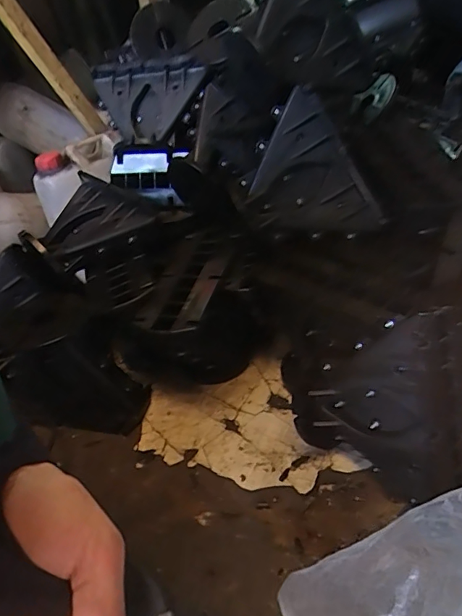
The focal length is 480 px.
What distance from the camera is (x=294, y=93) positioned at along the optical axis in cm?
63.8

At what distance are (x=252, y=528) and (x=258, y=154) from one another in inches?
18.62

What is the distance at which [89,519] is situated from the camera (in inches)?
9.09

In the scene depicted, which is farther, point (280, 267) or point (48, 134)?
point (48, 134)

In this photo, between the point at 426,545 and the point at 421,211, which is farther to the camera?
the point at 421,211

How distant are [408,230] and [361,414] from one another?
25.4 centimetres

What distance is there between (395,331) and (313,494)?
212 millimetres

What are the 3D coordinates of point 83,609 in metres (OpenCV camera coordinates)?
(-0.066, 0.134, 0.213)

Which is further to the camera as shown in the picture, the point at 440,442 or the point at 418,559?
the point at 440,442

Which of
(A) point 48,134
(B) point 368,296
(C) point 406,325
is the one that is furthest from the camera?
(A) point 48,134

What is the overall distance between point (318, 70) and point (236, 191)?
21.5 cm

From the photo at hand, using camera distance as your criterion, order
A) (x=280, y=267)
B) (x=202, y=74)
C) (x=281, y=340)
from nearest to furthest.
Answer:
(x=280, y=267), (x=281, y=340), (x=202, y=74)

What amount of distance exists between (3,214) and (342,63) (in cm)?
64.2

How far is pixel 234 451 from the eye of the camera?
606mm

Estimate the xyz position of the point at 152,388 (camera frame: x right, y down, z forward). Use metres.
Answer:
(-0.117, 0.119, 0.713)

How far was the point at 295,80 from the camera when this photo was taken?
2.313 ft

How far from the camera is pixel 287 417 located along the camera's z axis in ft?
2.104

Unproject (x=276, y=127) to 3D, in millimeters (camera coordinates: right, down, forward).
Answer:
(62, -247, 656)

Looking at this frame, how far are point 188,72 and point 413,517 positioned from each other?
78.2 centimetres

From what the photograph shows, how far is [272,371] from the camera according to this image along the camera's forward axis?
2.348 ft

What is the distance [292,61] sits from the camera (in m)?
0.732

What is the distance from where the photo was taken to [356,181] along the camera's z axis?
63.5 cm

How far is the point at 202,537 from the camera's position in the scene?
1.713 feet
